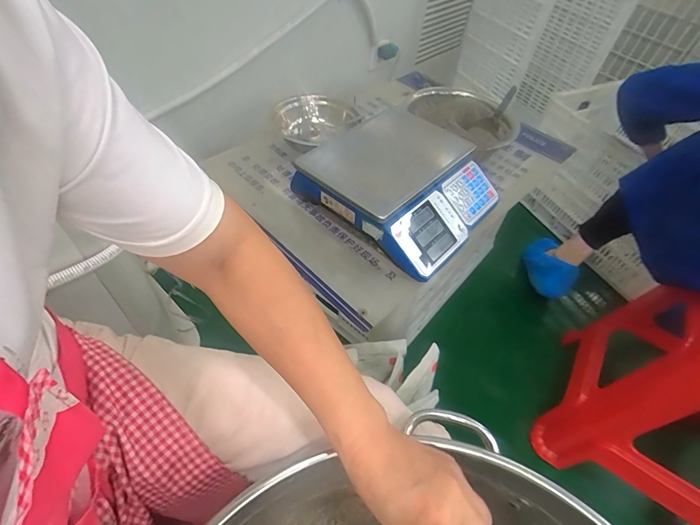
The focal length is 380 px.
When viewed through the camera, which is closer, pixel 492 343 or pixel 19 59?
pixel 19 59

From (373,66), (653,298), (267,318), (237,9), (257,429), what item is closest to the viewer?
(267,318)

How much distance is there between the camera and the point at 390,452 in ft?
1.000

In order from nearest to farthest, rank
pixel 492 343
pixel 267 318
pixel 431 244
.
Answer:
pixel 267 318
pixel 431 244
pixel 492 343

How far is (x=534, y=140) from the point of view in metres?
0.993

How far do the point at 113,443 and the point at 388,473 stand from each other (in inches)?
10.72

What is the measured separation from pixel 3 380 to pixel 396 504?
260 mm

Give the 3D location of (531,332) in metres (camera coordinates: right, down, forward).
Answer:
(0.526, 0.203, 1.091)

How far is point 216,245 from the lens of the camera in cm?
31.6

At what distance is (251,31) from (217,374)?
905mm

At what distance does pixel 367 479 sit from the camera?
0.291 m

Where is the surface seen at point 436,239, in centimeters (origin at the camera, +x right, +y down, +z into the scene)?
(15.5, -4.1, 66.9)

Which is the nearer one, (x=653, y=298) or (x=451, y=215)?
(x=451, y=215)

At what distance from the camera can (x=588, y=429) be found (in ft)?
2.495

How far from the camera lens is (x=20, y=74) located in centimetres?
17.8

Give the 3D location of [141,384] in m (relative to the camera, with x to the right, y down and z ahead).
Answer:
(-0.222, 0.131, 0.401)

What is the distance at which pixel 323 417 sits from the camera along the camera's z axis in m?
0.315

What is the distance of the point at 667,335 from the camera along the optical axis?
911 millimetres

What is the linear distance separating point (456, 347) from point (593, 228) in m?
0.499

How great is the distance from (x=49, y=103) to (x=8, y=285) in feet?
0.334

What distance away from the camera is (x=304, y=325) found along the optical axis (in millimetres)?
320

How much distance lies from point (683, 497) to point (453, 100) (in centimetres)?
93.6

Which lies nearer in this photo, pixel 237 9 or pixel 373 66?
pixel 237 9
